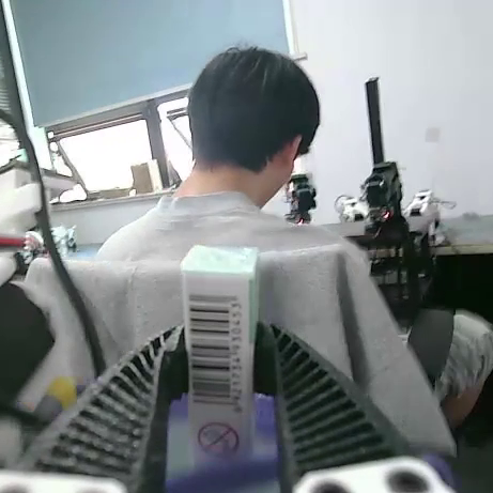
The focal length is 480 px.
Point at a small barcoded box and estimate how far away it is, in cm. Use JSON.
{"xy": [221, 290], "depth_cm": 11.7}
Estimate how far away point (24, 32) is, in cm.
210.6
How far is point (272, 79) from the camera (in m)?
0.608
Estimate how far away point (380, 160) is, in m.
1.174
